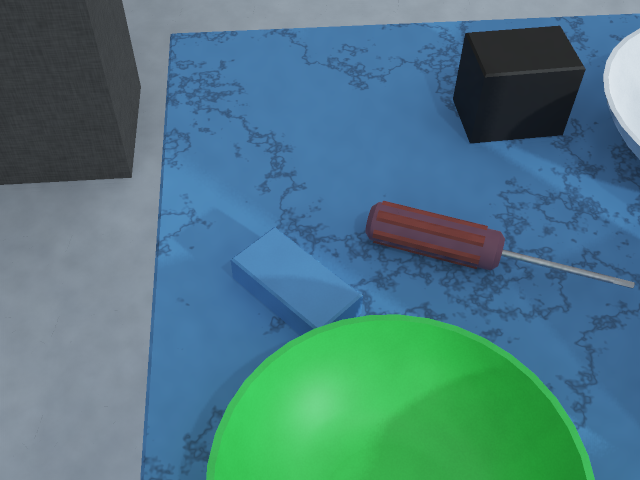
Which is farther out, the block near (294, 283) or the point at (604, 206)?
That would be the point at (604, 206).

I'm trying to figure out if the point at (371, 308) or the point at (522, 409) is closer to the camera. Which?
It's the point at (522, 409).

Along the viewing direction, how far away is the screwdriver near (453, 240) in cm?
Estimated at 38.1 cm.

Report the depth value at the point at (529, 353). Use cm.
It's about 36.1 cm away.

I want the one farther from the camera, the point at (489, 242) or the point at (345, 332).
The point at (489, 242).

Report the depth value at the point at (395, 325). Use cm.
The camera is 32.4 cm from the point at (395, 325).

